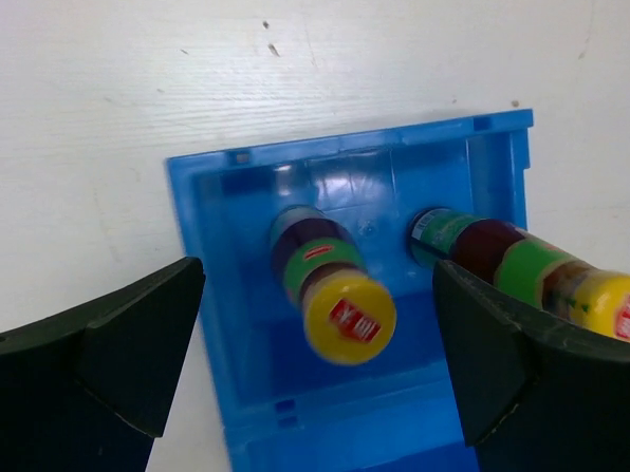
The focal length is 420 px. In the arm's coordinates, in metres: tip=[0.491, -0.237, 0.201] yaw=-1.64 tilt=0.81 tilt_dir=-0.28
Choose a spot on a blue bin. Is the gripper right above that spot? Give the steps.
Blue bin: at (299, 413)
Where the gripper would land: (297, 245)
Gap right in the picture: about 0.003 m
Gap up in the picture: about -0.101 m
Picture right, in the arm's axes = (cos(yaw), sin(yaw)) = (cos(-1.64), sin(-1.64)) = (-0.069, -0.998)
Picture up, in the arm's axes = (-sin(yaw), cos(yaw)) = (0.998, -0.069)
Move = gap right * picture right + gap up * picture up = 0.003 * (-0.069, -0.998) + (-0.101) * (0.998, -0.069) = (-0.101, 0.004) m
New position = tip + move = (0.491, -0.237) + (-0.101, 0.004) = (0.390, -0.233) m
Distance to move = sqrt((-0.101)^2 + 0.004^2) = 0.101 m
Lined up (within 0.02 m)? 0.101 >= 0.02, so no
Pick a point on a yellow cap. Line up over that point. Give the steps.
Yellow cap: at (349, 308)
Where the gripper would land: (297, 245)
Gap right in the picture: about 0.010 m
Gap up in the picture: about -0.013 m
Picture right, in the arm's axes = (cos(yaw), sin(yaw)) = (cos(-1.64), sin(-1.64)) = (-0.069, -0.998)
Picture up, in the arm's axes = (-sin(yaw), cos(yaw)) = (0.998, -0.069)
Move = gap right * picture right + gap up * picture up = 0.010 * (-0.069, -0.998) + (-0.013) * (0.998, -0.069) = (-0.014, -0.009) m
New position = tip + move = (0.491, -0.237) + (-0.014, -0.009) = (0.477, -0.246) m
Distance to move = sqrt((-0.014)^2 + (-0.009)^2) = 0.017 m
Lined up before moving (within 0.02 m)? 0.017 < 0.02, so yes
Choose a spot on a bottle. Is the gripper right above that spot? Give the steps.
Bottle: at (611, 303)
Where the gripper would land: (297, 245)
Gap right in the picture: about 0.117 m
Gap up in the picture: about -0.017 m
Picture right, in the arm's axes = (cos(yaw), sin(yaw)) = (cos(-1.64), sin(-1.64)) = (-0.069, -0.998)
Picture up, in the arm's axes = (-sin(yaw), cos(yaw)) = (0.998, -0.069)
Move = gap right * picture right + gap up * picture up = 0.117 * (-0.069, -0.998) + (-0.017) * (0.998, -0.069) = (-0.025, -0.116) m
New position = tip + move = (0.491, -0.237) + (-0.025, -0.116) = (0.466, -0.353) m
Distance to move = sqrt((-0.025)^2 + (-0.116)^2) = 0.119 m
Lined up (within 0.02 m)? 0.119 >= 0.02, so no
